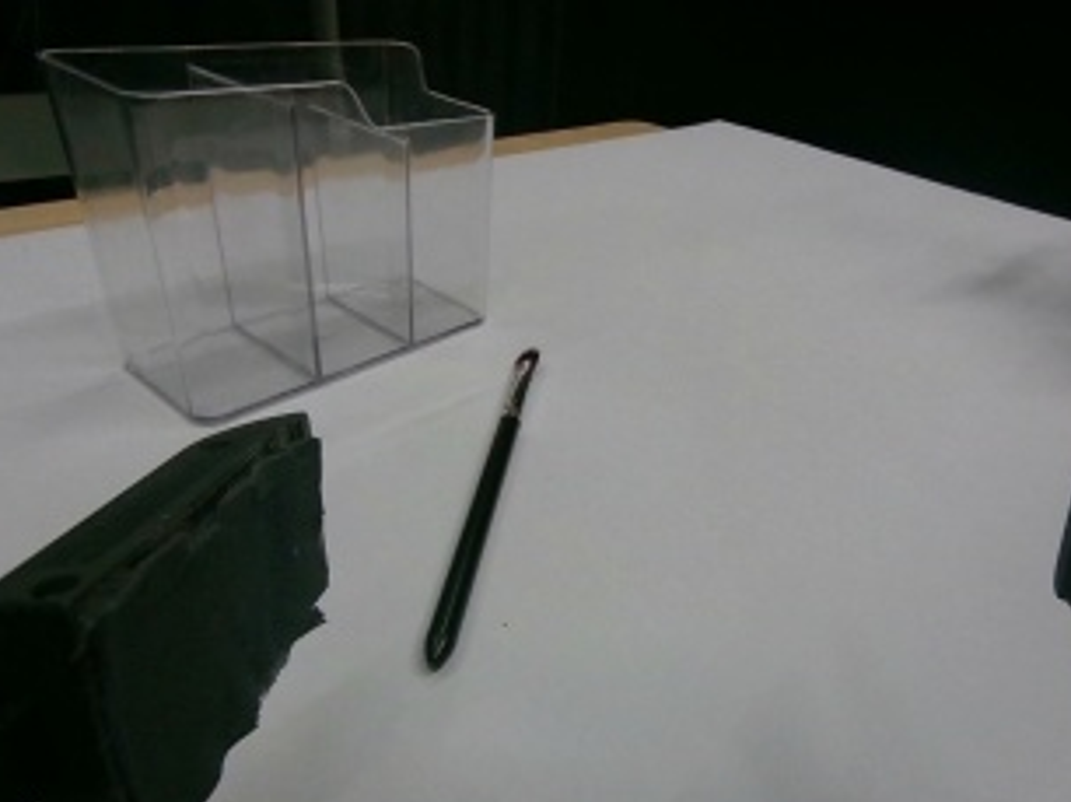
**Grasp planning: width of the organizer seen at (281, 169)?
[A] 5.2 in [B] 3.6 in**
[A] 5.2 in

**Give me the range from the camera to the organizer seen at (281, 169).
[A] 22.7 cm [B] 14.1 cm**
[A] 22.7 cm

